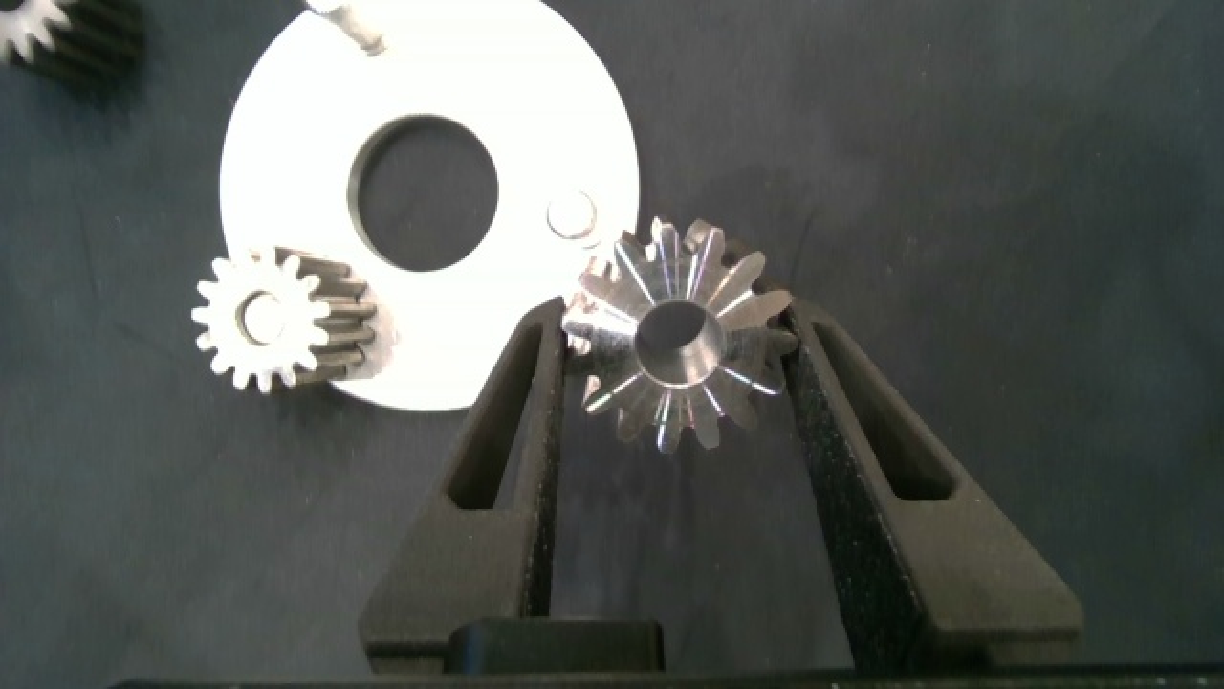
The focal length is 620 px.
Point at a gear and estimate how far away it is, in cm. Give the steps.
Location: (282, 316)
Opposite edges: (271, 248), (296, 384)
Size in the image = √((296 − 271)² + (384 − 248)²) = 138 px
True size ≈ 3.9 cm
Distance = focal length × true size ÷ size in the image = 620 × 3.9 ÷ 138 = 17.5 cm
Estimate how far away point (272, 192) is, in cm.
20.2
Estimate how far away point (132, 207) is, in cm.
21.6
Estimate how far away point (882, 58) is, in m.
0.188
